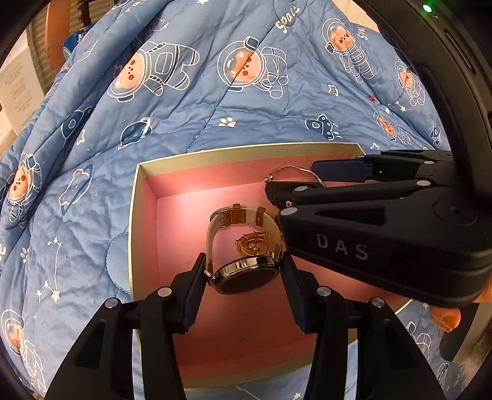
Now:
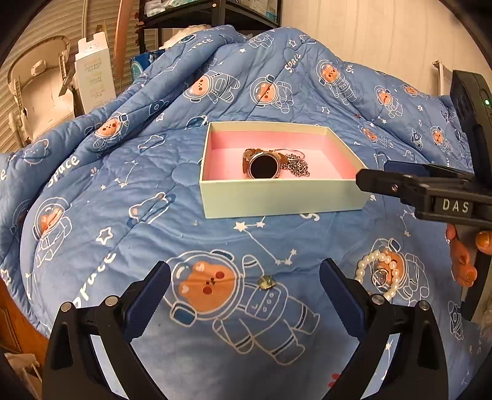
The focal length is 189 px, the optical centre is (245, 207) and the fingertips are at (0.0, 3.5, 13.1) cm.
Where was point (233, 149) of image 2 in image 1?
[193, 195]
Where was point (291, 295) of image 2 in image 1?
out of view
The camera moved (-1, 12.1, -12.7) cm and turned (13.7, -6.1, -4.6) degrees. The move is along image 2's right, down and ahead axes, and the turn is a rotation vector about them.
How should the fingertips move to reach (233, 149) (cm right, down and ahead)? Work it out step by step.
Match in image 1: (193, 195)
Lens distortion: small
Without the rotation = (193, 195) rotated by (-13.7, 6.1, 4.6) degrees = (213, 237)
Parallax in y = 237 - 149 = 88 px
Pixels from centre = 237 - 207 = 30 px
Depth = (focal length * move down - pixels from centre * move ahead) / parallax = (189 * 12.1 - 30 * (-12.7)) / 88 = (2286.9 - (-381)) / 88 = 2667.9 / 88 = 30.3 cm
Right of the camera ~ -2.0 cm
Down from the camera ~ -9.6 cm
From the fingertips = (right, down, depth) - fingertips = (-2.0, -9.6, 30.3) - (0.0, 3.5, 13.1) = (-2.0, -13.1, 17.2) cm
Between the fingers? no
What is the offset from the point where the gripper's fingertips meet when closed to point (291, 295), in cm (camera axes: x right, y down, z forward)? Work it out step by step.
Match in image 1: out of view, so can't triangulate
Depth ~ 14.0 cm
Right of the camera ~ 3.8 cm
Down from the camera ~ 7.3 cm
From the fingertips = (right, down, depth) - fingertips = (3.8, 7.3, 14.0) - (0.0, 3.5, 13.1) = (3.8, 3.8, 0.9) cm
Between the fingers? no
